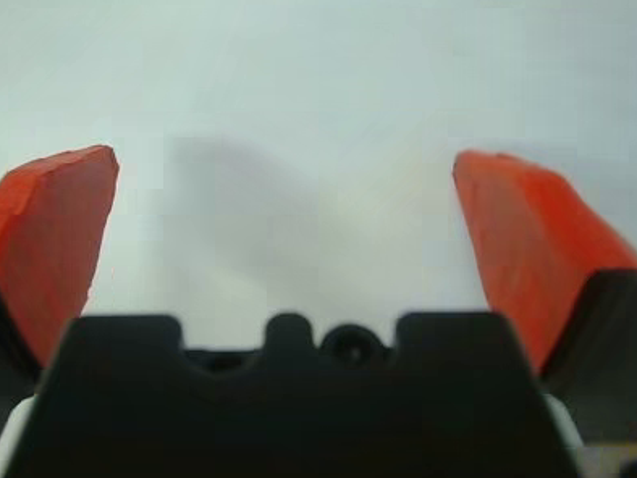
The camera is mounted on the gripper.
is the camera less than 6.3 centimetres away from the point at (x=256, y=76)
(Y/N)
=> N.
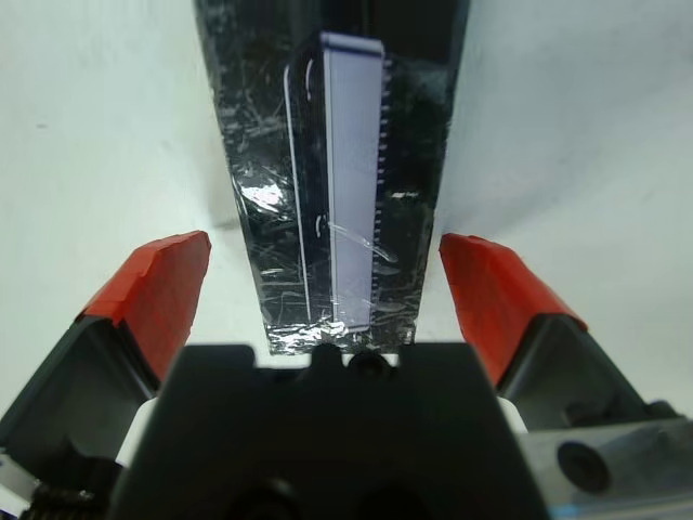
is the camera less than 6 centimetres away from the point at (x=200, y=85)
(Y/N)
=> N.
